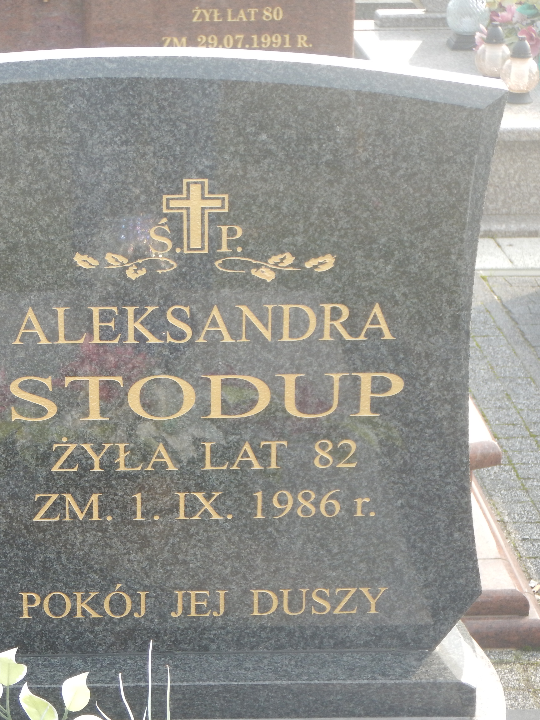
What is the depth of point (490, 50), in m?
5.792
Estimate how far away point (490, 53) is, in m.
5.792
